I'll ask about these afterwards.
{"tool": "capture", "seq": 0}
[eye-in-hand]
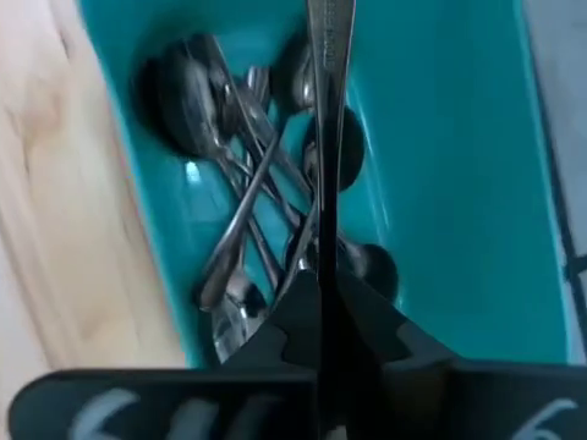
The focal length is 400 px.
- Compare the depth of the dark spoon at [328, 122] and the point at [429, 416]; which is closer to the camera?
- The point at [429, 416].
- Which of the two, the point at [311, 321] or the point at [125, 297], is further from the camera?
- The point at [125, 297].
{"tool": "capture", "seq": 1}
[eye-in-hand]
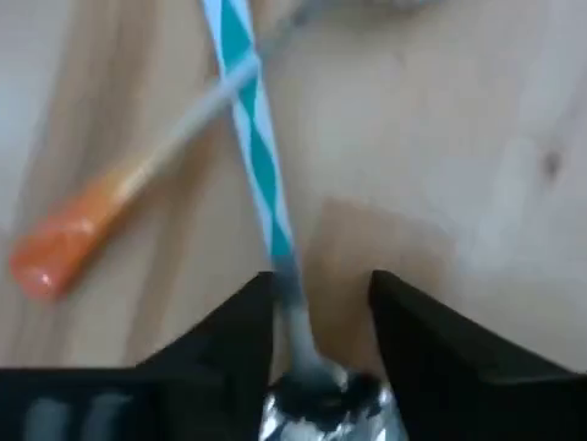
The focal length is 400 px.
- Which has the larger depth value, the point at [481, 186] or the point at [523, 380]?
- The point at [481, 186].
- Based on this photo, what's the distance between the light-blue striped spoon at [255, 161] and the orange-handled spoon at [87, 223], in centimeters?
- 4.4 cm.
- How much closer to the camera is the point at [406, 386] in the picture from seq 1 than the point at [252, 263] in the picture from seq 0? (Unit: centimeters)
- 18.3 cm.
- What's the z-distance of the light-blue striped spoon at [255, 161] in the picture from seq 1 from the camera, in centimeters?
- 9.4 cm.
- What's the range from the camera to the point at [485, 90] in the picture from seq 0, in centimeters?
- 20.8 cm.
